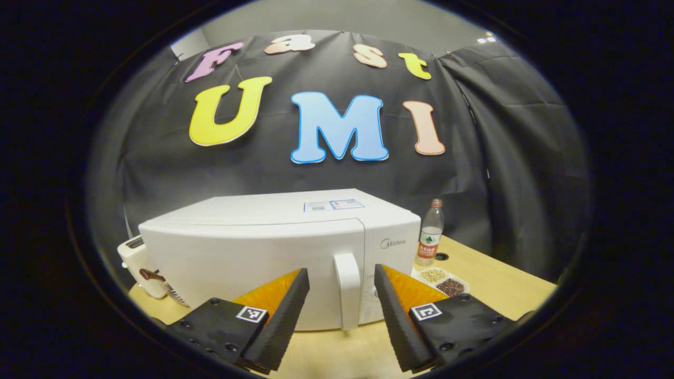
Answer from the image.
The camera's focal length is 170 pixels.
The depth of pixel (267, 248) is 14.7 cm.
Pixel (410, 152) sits 62.9 cm from the camera.
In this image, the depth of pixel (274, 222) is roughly 17.5 cm.
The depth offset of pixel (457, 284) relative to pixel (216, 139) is -16.0 cm.
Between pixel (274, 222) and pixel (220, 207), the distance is 17.1 cm.
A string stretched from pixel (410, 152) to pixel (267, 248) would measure 65.4 cm.
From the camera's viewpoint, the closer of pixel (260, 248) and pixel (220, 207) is pixel (260, 248).
